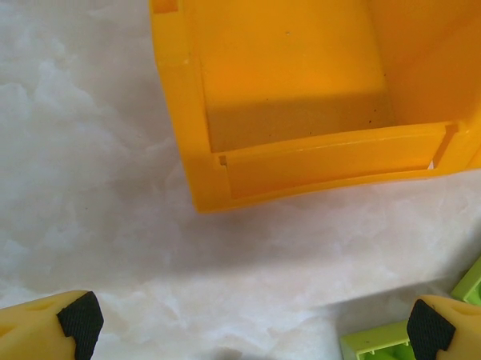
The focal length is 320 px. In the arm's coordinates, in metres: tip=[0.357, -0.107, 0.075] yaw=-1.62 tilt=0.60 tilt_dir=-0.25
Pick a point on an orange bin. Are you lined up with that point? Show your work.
Orange bin: pixel (199, 120)
Where the gripper would land if lowered straight down: (236, 281)
Gap right in the image ~ -0.017 m
Gap up in the image ~ 0.058 m
Image right, in the arm's axes = (cos(yaw), sin(yaw)) = (cos(-1.62), sin(-1.62)) = (-0.049, -0.999)
Image up, in the arm's axes = (-sin(yaw), cos(yaw)) = (0.999, -0.049)
Move = gap right * image right + gap up * image up = -0.017 * (-0.049, -0.999) + 0.058 * (0.999, -0.049) = (0.059, 0.014) m
Goal = tip + move = (0.357, -0.107) + (0.059, 0.014) = (0.416, -0.093) m
Distance to move = sqrt(0.059**2 + 0.014**2) = 0.061 m
Lined up (within 0.02 m)? 0.061 >= 0.02, so no
